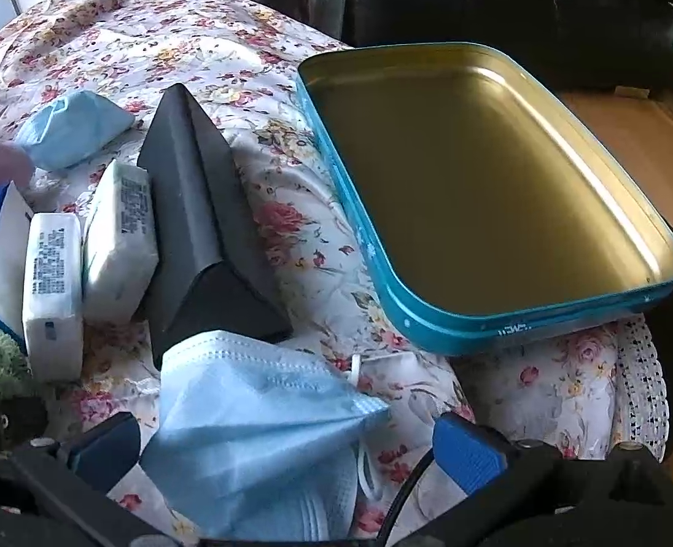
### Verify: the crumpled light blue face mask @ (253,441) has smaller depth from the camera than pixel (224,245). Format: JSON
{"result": true}

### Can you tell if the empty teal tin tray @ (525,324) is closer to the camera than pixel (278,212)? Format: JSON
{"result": true}

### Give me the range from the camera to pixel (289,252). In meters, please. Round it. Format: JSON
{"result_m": 0.24}

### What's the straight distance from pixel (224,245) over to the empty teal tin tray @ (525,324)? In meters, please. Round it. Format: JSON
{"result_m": 0.14}

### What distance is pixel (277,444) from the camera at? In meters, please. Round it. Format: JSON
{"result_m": 0.13}

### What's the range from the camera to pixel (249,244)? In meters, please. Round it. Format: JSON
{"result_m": 0.21}

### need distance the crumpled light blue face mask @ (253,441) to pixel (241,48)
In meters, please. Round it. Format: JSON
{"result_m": 0.40}

